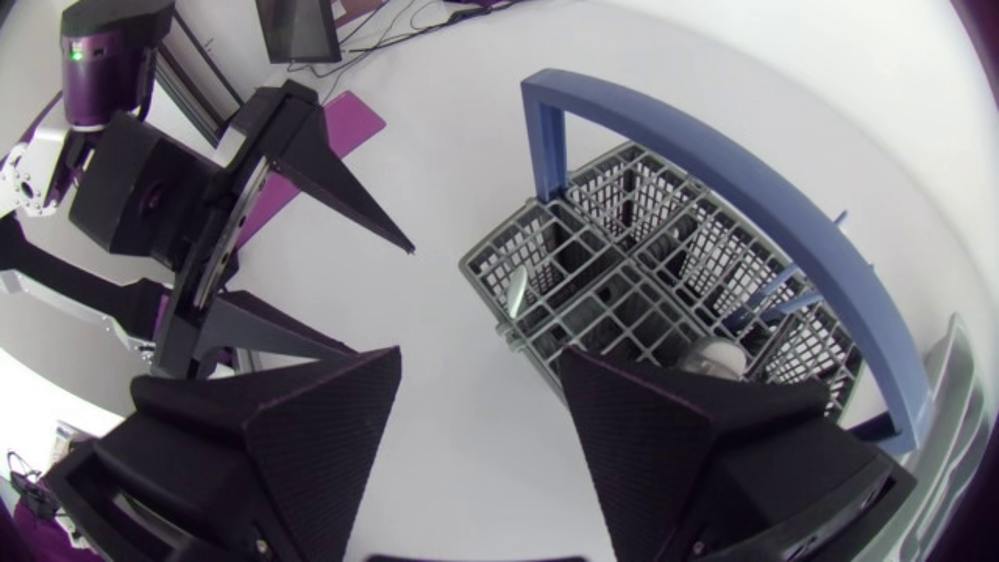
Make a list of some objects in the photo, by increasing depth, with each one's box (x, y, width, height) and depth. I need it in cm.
1. purple board: [237, 91, 149, 157]; 57.1 cm
2. black monitor: [256, 0, 86, 64]; 69.5 cm

